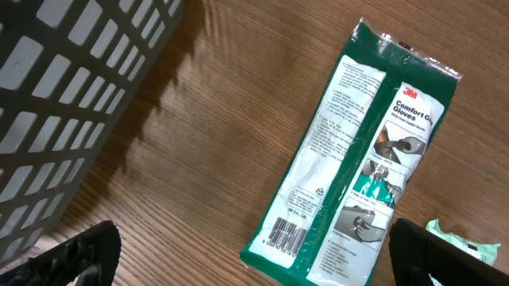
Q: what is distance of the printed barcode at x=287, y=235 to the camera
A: 10.6 inches
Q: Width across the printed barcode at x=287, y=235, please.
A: 1.4 inches
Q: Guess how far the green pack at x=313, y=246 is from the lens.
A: 10.7 inches
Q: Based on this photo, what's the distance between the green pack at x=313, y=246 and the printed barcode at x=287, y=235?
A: 1.2 inches
